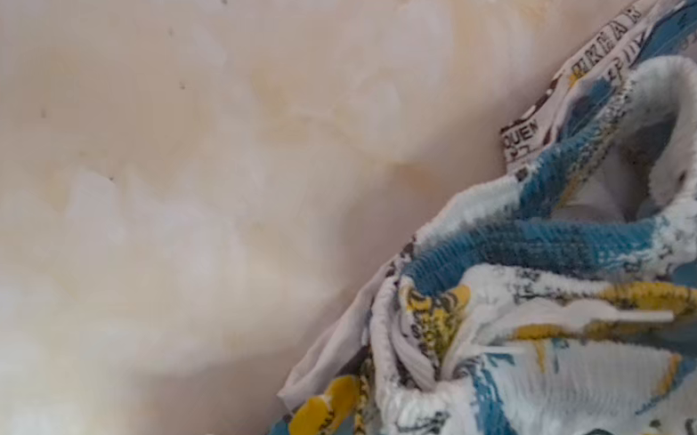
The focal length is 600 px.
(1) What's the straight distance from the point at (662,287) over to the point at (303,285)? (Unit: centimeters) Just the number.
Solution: 10.8
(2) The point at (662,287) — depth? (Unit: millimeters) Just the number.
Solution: 187
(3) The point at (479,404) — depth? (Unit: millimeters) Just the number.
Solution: 157
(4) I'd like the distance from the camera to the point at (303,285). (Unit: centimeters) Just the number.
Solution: 19.0
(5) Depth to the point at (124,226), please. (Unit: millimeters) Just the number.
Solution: 163
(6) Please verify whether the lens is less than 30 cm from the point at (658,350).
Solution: yep
